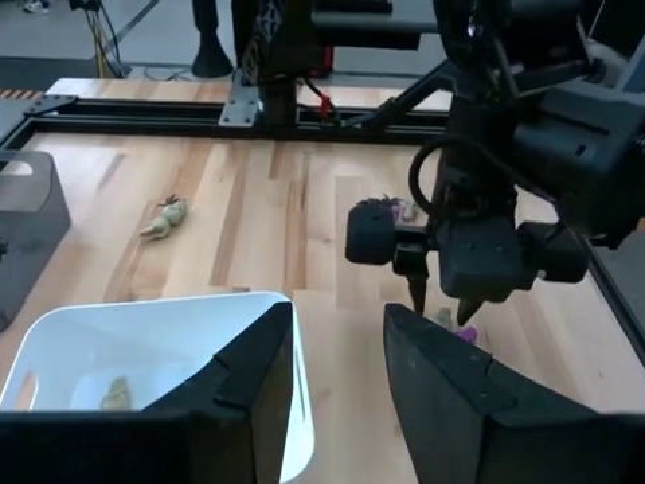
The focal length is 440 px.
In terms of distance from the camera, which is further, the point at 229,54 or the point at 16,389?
the point at 229,54

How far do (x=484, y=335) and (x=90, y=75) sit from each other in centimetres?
291.8

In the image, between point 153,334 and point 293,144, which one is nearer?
point 153,334

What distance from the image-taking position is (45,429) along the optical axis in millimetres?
33

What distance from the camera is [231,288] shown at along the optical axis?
0.436m

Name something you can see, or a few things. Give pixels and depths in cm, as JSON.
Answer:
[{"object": "white tray", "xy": [156, 356], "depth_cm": 35.8}]

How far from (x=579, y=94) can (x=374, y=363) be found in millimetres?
253

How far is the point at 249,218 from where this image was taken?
51.3cm

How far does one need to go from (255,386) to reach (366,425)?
0.311 meters

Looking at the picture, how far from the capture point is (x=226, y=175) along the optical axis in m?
0.571

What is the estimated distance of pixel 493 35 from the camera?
25.6 centimetres

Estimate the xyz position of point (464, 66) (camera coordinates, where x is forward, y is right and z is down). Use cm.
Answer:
(27.4, 8.7, -10.9)

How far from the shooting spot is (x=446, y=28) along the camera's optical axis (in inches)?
10.82

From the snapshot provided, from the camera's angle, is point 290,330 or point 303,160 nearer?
point 290,330

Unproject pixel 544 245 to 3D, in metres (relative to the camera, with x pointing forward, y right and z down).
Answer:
(0.338, 0.168, 0.003)

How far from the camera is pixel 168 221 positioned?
1.597 feet

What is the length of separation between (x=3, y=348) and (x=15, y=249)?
3.56 inches

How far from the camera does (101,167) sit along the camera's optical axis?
570mm
